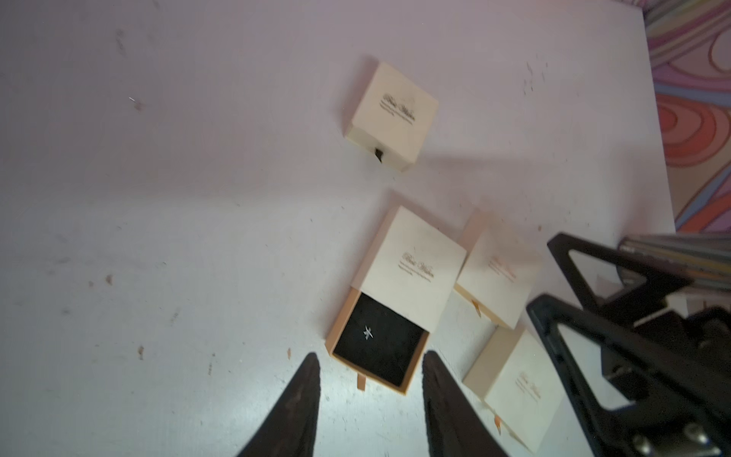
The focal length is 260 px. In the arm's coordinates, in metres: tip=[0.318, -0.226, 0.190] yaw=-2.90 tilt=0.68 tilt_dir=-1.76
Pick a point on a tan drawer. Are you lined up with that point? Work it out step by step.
Tan drawer: pixel (343, 317)
Spot straight below the gripper: (311, 301)
Offset right in the picture ≈ 0.029 m
Offset up in the picture ≈ -0.013 m
Picture right, in the arm's axes = (cos(yaw), sin(yaw)) = (cos(-2.90), sin(-2.90)) = (-0.971, -0.239)
Picture up, in the arm's axes = (-sin(yaw), cos(yaw)) = (0.239, -0.971)
Move = offset right * picture right + offset up * picture up = 0.029 * (-0.971, -0.239) + (-0.013) * (0.239, -0.971) = (-0.031, 0.006) m
New position = tip + move = (0.318, -0.226) + (-0.031, 0.006) = (0.287, -0.220) m
Length of the move = sqrt((-0.031)^2 + 0.006^2) = 0.032 m
Lined up (within 0.02 m)? 0.032 >= 0.02, so no
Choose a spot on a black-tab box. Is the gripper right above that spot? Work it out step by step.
Black-tab box: pixel (395, 115)
Spot straight below the gripper: (311, 301)
Offset right in the picture ≈ 0.077 m
Offset up in the picture ≈ 0.181 m
Picture right, in the arm's axes = (cos(yaw), sin(yaw)) = (cos(-2.90), sin(-2.90)) = (-0.971, -0.239)
Picture up, in the arm's axes = (-sin(yaw), cos(yaw)) = (0.239, -0.971)
Move = offset right * picture right + offset up * picture up = 0.077 * (-0.971, -0.239) + 0.181 * (0.239, -0.971) = (-0.032, -0.194) m
New position = tip + move = (0.318, -0.226) + (-0.032, -0.194) = (0.286, -0.420) m
Length of the move = sqrt((-0.032)^2 + (-0.194)^2) = 0.197 m
Lined up (within 0.02 m)? 0.197 >= 0.02, so no
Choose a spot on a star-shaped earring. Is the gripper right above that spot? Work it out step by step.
Star-shaped earring: pixel (368, 332)
Spot straight below the gripper: (311, 301)
Offset right in the picture ≈ 0.054 m
Offset up in the picture ≈ -0.028 m
Picture right, in the arm's axes = (cos(yaw), sin(yaw)) = (cos(-2.90), sin(-2.90)) = (-0.971, -0.239)
Picture up, in the arm's axes = (-sin(yaw), cos(yaw)) = (0.239, -0.971)
Move = offset right * picture right + offset up * picture up = 0.054 * (-0.971, -0.239) + (-0.028) * (0.239, -0.971) = (-0.059, 0.014) m
New position = tip + move = (0.318, -0.226) + (-0.059, 0.014) = (0.259, -0.212) m
Length of the move = sqrt((-0.059)^2 + 0.014^2) = 0.061 m
Lined up (within 0.02 m)? 0.061 >= 0.02, so no
